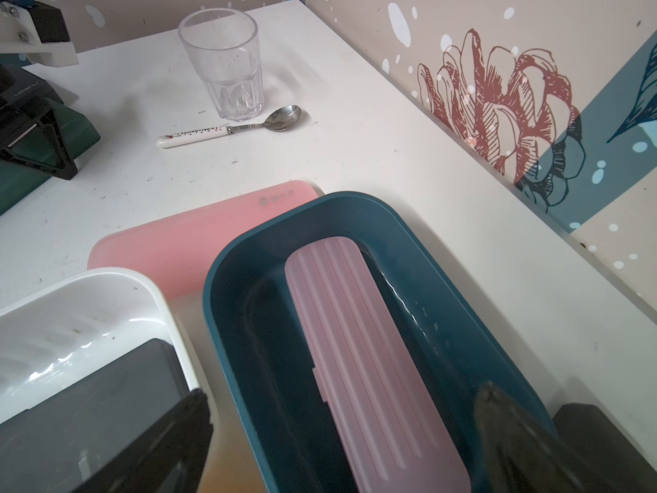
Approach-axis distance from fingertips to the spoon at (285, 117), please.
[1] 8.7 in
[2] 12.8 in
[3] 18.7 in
2
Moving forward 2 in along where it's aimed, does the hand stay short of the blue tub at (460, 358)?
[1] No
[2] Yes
2
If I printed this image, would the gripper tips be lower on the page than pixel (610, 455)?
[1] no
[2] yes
1
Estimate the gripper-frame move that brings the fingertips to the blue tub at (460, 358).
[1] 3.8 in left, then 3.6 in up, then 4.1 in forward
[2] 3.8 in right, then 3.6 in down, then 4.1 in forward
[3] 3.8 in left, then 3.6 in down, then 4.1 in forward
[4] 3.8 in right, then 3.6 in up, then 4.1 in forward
2
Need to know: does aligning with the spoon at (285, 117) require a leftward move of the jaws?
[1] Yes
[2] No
1
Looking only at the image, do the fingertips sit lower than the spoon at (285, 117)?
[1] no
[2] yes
2
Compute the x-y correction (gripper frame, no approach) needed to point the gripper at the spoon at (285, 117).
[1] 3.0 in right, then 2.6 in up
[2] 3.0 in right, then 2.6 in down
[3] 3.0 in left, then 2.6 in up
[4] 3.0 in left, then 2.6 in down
3
